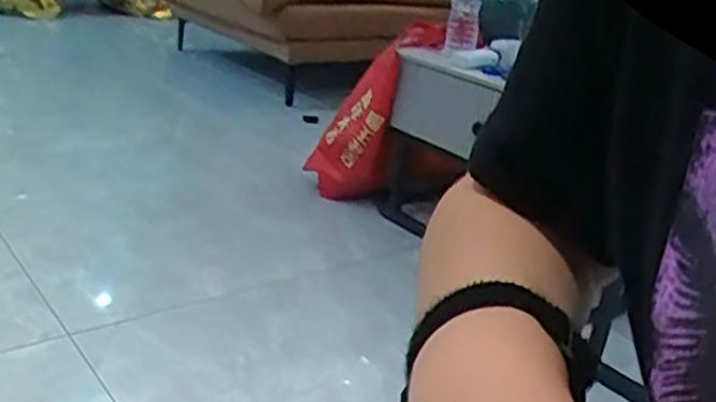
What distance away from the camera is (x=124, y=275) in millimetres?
1267

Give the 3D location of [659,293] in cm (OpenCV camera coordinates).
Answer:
(8.8, 2.7, 21.9)

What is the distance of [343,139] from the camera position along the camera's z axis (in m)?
1.571

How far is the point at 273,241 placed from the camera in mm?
1503

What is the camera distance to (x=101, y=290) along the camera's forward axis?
120.7 cm

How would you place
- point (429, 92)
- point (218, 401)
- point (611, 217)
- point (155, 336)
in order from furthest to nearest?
point (429, 92) > point (155, 336) > point (218, 401) > point (611, 217)

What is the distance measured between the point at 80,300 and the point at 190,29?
69.65 inches

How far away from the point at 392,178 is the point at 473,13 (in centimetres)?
37.8

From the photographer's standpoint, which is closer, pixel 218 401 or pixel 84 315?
pixel 218 401

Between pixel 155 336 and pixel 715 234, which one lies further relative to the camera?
pixel 155 336

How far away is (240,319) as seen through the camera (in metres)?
1.189

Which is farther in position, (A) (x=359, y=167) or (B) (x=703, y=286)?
(A) (x=359, y=167)

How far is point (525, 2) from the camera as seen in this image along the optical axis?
5.031 ft

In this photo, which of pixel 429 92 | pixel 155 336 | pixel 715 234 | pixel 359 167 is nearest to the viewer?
pixel 715 234

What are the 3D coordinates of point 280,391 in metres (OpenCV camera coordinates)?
(-0.108, 0.263, 1.033)

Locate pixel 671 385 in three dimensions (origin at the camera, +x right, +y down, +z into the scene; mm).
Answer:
(88, 52, 209)

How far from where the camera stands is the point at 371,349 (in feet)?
3.748

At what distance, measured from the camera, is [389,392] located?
1.044m

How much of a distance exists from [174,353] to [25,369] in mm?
200

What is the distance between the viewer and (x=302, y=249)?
148.4 cm

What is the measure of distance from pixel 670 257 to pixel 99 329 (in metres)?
1.029

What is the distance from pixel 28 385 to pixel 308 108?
4.419 ft

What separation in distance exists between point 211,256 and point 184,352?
327mm
